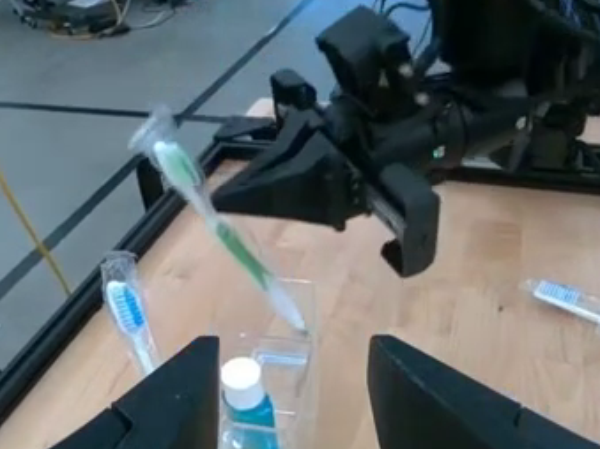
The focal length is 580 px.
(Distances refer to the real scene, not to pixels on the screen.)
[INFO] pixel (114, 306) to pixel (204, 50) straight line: 344 centimetres
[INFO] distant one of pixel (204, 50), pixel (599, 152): pixel (204, 50)
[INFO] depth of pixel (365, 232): 57 centimetres
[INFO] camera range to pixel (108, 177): 234 centimetres
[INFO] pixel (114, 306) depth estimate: 30 centimetres
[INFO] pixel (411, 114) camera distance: 34 centimetres
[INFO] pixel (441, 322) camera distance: 47 centimetres
